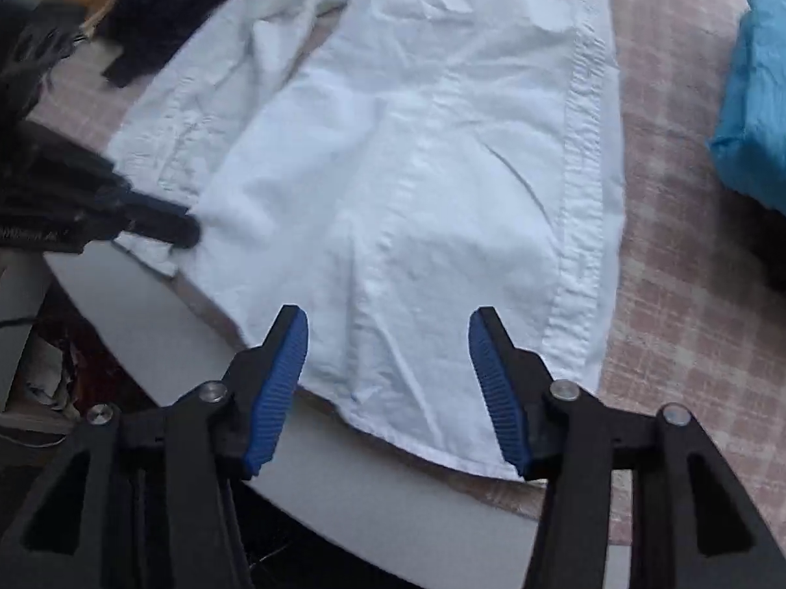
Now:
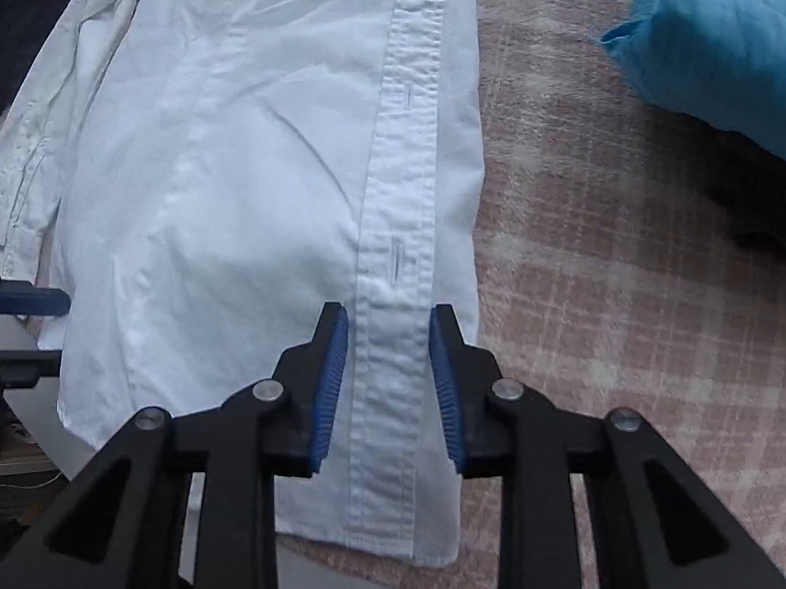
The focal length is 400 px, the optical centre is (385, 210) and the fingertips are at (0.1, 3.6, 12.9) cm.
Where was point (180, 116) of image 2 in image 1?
[409, 127]
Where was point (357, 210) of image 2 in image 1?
[556, 231]
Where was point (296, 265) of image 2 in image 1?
[522, 256]
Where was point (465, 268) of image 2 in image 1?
[613, 278]
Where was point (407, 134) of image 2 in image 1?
[584, 186]
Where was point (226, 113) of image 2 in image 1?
[449, 136]
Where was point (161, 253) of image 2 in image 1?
[405, 224]
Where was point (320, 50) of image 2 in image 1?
[521, 110]
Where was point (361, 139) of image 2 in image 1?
[556, 184]
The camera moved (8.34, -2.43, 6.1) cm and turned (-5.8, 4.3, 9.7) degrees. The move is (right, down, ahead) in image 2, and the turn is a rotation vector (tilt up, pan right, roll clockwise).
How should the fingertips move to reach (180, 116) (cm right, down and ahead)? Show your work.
In image 1: (409, 127)
Lens distortion: too large to triangulate
Depth: about 17.4 cm
Right of the camera: about -10.1 cm
Down from the camera: about -4.6 cm
From the fingertips = (right, down, depth) - fingertips = (-10.1, -4.6, 17.4) - (0.1, 3.6, 12.9) = (-10.2, -8.2, 4.5) cm
Is that point where the fingertips would close? no
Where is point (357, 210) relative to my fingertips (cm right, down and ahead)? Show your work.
In image 1: (556, 231)
Lens distortion: too large to triangulate
Depth: about 13.7 cm
Right of the camera = (x - centre x) * depth / focal length = (357 - 385) * 13.7 / 400 = -1.0 cm
Down from the camera = (y - centre y) * depth / focal length = (210 - 210) * 13.7 / 400 = 0.0 cm
From the fingertips = (right, down, depth) - fingertips = (-1.0, 0.0, 13.7) - (0.1, 3.6, 12.9) = (-1.1, -3.6, 0.8) cm
Is that point where the fingertips would close? no
